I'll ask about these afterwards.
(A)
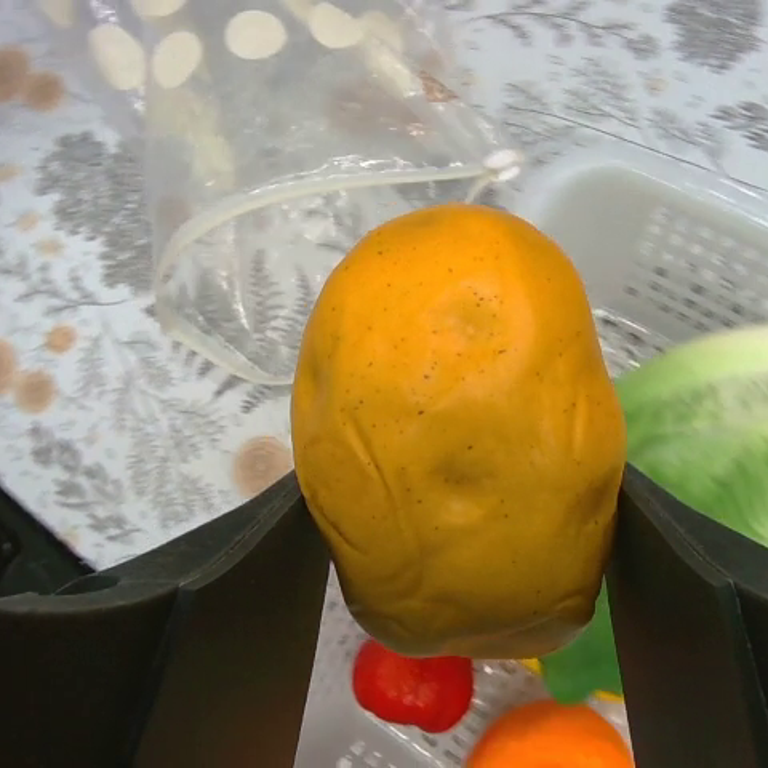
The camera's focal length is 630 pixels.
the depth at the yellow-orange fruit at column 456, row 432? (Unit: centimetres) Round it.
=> 10
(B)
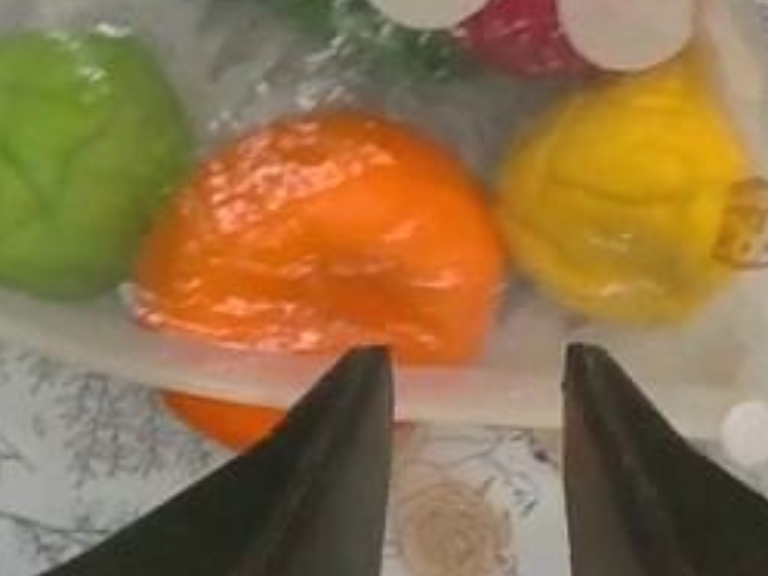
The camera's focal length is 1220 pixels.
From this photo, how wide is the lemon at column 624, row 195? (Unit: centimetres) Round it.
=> 6
